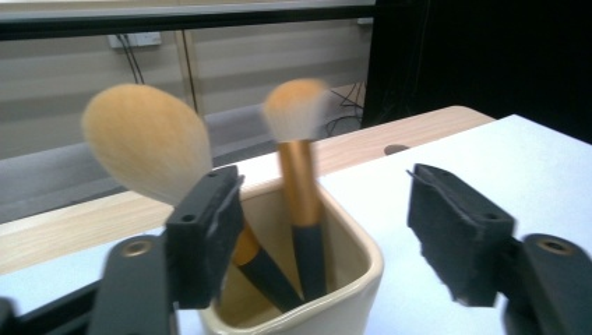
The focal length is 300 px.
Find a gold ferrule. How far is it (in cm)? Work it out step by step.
Position in the image: (296, 162)
Endpoints: (292, 141), (307, 225)
Apparent size = sqrt((307 - 292)**2 + (225 - 141)**2) = 85 px
Actual size ~ 4.5 cm
Depth = focal length * actual size / apparent size = 300 * 4.5 / 85 = 15.9 cm
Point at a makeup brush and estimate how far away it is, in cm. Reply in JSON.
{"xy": [144, 130], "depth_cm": 10.9}
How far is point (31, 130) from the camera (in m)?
1.070
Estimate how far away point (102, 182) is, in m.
1.352
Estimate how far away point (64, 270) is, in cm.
24.8
